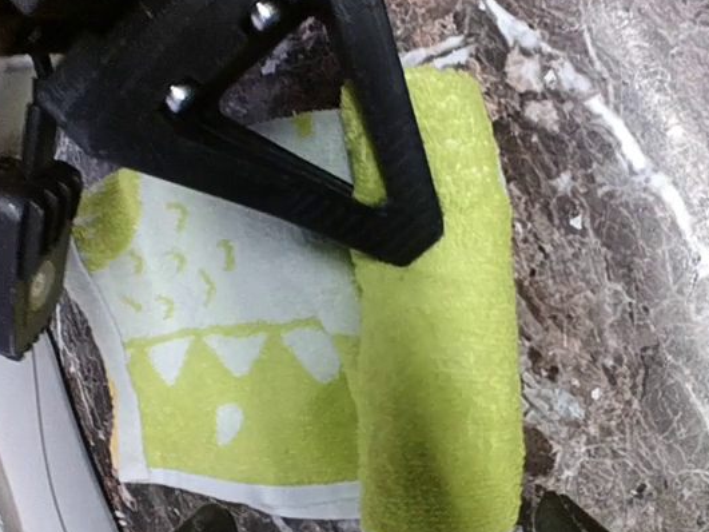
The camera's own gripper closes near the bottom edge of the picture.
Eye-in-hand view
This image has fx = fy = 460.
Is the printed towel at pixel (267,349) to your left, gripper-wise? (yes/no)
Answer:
yes
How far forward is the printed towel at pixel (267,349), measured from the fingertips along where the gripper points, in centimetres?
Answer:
5.4
